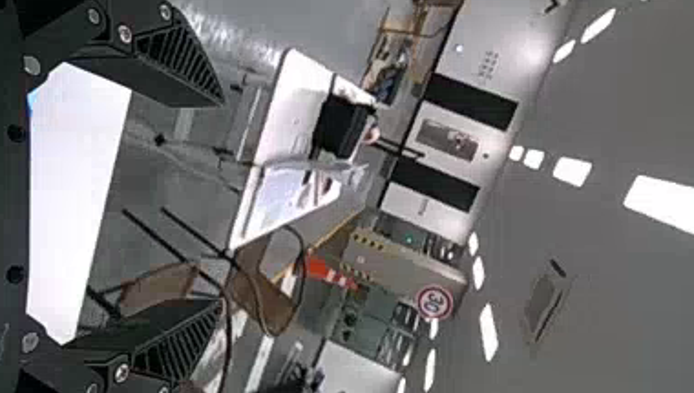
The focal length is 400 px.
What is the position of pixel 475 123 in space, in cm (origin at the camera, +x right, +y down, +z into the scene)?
(297.1, -168.2, 902.0)

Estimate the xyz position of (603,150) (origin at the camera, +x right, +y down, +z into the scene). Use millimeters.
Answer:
(2672, -476, 3996)

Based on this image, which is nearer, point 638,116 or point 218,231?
point 218,231

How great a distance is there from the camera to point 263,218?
1.305 meters

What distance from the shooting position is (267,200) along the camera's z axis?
1.263m

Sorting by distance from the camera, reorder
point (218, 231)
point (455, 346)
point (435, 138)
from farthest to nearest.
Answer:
point (435, 138), point (455, 346), point (218, 231)

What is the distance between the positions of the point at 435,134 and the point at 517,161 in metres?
2.143

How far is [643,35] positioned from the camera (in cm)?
423.4

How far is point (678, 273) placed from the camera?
2.258 meters

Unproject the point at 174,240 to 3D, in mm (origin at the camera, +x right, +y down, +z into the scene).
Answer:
(-954, 245, 2220)

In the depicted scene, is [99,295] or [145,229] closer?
[99,295]

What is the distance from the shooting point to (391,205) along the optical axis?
32.020 ft

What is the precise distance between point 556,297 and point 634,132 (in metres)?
1.688

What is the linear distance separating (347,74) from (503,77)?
243.75 inches

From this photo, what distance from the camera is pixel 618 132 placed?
3.855 meters

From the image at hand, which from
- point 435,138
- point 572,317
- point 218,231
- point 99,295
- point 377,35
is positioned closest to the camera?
point 99,295

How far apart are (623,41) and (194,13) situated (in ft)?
17.009

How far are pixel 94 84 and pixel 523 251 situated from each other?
5486 millimetres

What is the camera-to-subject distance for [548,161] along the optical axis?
224.48 inches

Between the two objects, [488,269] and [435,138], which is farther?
[435,138]

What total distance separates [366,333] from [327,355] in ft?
3.954

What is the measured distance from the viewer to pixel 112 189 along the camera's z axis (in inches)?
66.75

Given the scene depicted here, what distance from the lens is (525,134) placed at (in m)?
8.240
